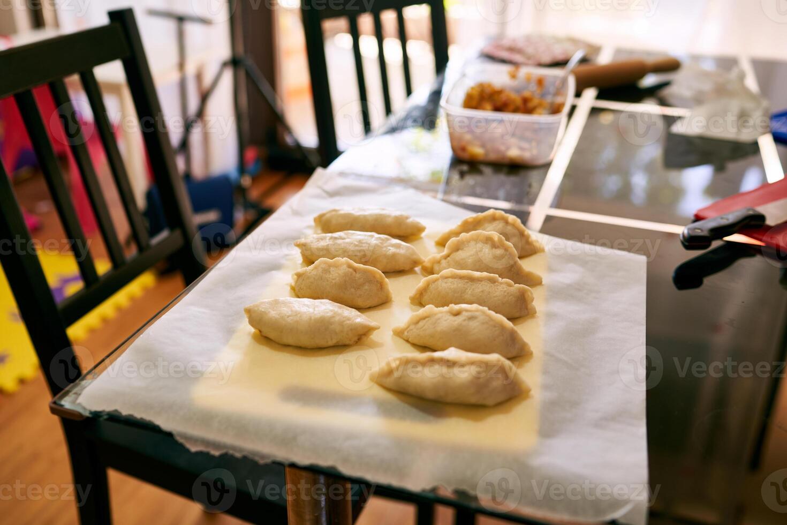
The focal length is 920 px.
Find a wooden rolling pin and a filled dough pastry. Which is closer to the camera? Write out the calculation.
Wooden rolling pin: at (620, 72), depth: about 139.1 cm
Filled dough pastry: at (453, 376), depth: about 73.4 cm
Depths: 73.4 < 139.1
Closer to the camera: filled dough pastry
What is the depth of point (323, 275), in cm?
85.2
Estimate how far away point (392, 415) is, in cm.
72.8
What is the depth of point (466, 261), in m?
0.88
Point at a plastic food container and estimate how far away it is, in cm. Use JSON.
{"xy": [505, 126], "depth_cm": 111.7}
